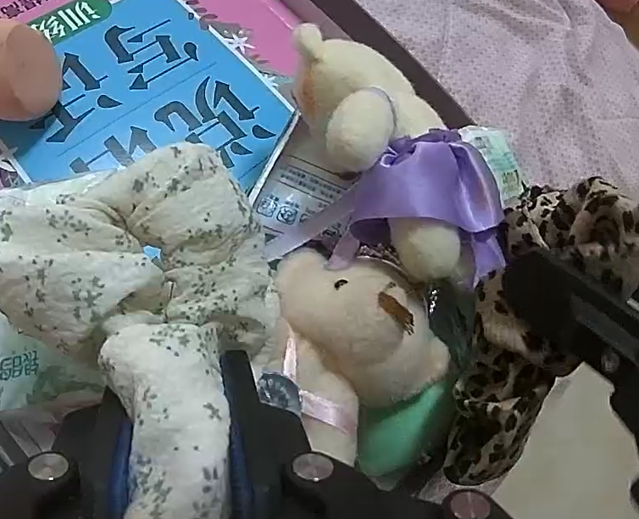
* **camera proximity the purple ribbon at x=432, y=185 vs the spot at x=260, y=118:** the purple ribbon at x=432, y=185
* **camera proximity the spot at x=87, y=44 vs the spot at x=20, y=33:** the spot at x=20, y=33
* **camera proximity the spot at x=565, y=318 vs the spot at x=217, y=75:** the spot at x=565, y=318
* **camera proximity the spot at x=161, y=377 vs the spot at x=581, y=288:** the spot at x=161, y=377
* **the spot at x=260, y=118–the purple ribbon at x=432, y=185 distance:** 106 mm
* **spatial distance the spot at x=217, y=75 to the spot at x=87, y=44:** 61 mm
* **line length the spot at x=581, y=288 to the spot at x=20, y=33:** 199 mm
